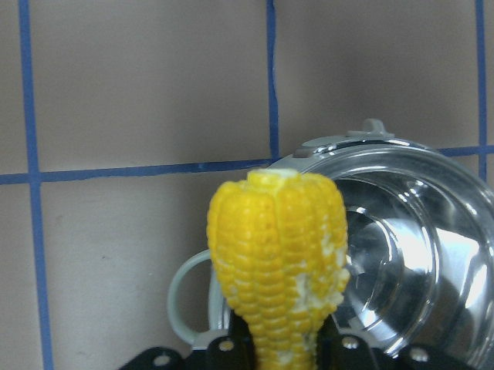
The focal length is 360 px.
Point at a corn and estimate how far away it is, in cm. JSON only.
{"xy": [276, 223], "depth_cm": 11.8}
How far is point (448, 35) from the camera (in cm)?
39.7
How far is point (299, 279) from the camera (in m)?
0.12
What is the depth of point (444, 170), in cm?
27.2
